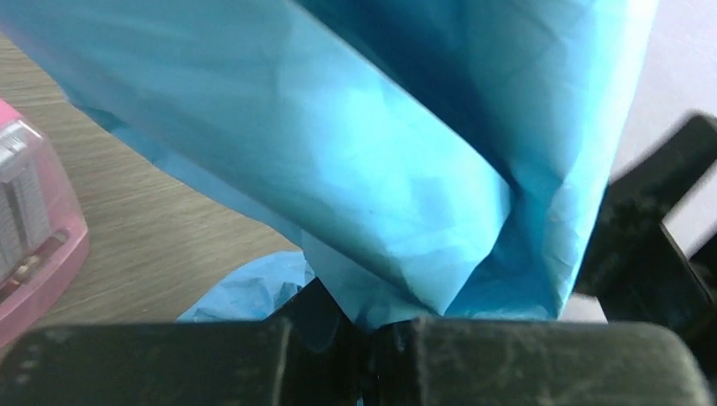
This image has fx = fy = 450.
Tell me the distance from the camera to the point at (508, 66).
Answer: Approx. 6.9 cm
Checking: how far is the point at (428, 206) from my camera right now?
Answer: Approx. 7.4 cm
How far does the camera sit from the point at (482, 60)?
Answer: Approx. 7.0 cm
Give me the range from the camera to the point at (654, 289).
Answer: Approx. 19.4 cm
